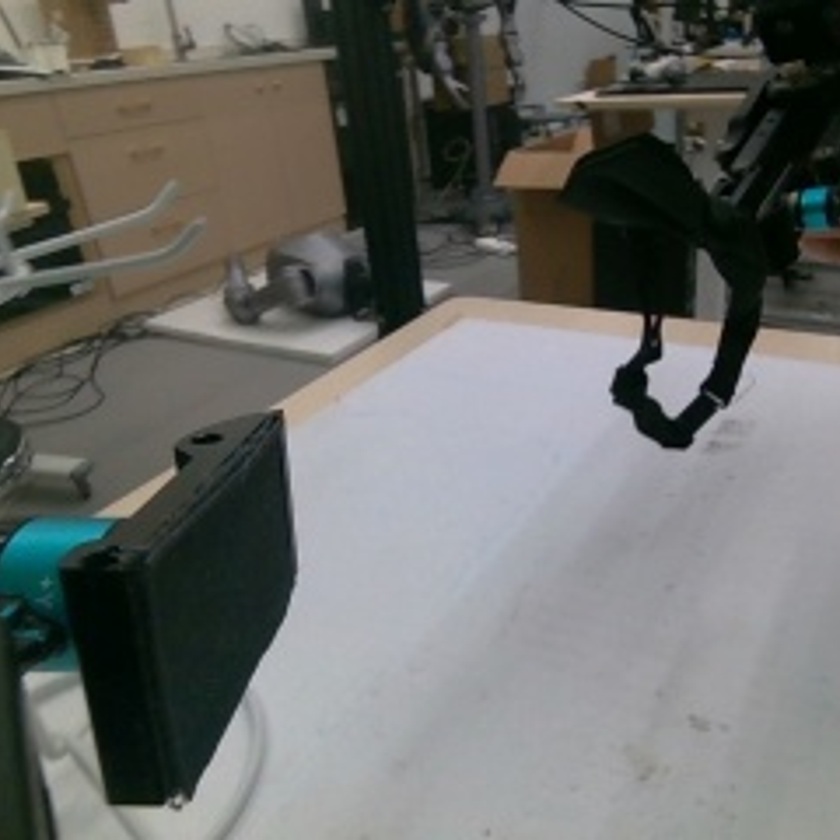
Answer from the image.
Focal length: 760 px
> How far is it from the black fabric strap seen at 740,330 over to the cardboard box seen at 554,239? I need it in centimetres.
213.4 cm
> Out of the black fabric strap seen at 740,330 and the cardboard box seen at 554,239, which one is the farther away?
the cardboard box
